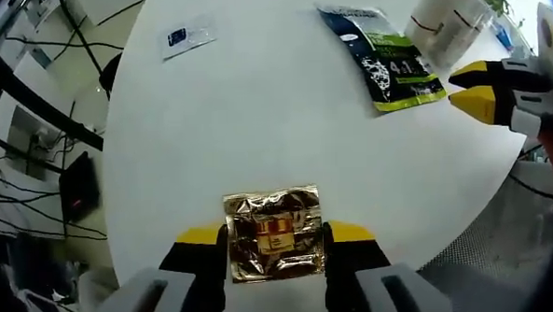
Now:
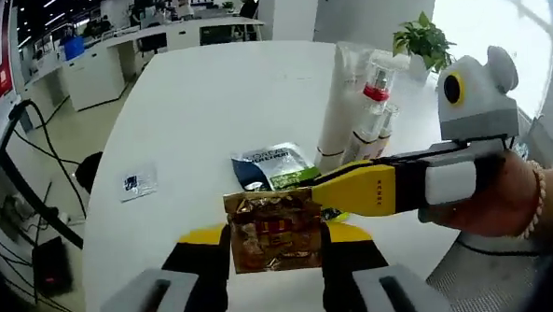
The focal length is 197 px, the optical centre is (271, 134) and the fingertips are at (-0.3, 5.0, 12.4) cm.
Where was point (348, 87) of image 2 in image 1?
out of view
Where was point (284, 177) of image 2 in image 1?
[379, 36]
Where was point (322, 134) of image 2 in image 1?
[421, 4]
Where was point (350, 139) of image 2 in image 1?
[449, 18]
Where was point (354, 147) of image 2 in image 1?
[453, 26]
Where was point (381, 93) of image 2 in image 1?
out of view
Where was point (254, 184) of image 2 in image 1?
[348, 36]
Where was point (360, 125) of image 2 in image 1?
[463, 7]
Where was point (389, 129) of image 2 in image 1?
[483, 23]
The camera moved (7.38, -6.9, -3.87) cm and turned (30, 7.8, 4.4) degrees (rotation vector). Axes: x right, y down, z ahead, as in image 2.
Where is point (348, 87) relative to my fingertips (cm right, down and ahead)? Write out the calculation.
Same point in image 1: out of view, so can't triangulate
Estimated depth: about 21.3 cm
Right of the camera: about 8.9 cm
Down from the camera: about -5.5 cm
Offset = (right, down, depth) - fingertips = (8.9, -5.5, 21.3) - (-0.3, 5.0, 12.4) = (9.2, -10.5, 8.9) cm
Is that point where the fingertips would close? no
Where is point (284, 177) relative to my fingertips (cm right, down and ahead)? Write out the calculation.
Same point in image 1: (379, 36)
Lens distortion: too large to triangulate
Estimated depth: about 26.8 cm
Right of the camera = (x - centre x) * depth / focal length = (284 - 271) * 26.8 / 197 = 1.8 cm
Down from the camera = (y - centre y) * depth / focal length = (177 - 134) * 26.8 / 197 = 5.8 cm
Offset = (right, down, depth) - fingertips = (1.8, 5.8, 26.8) - (-0.3, 5.0, 12.4) = (2.1, 0.8, 14.4) cm
Is that point where the fingertips would close? no
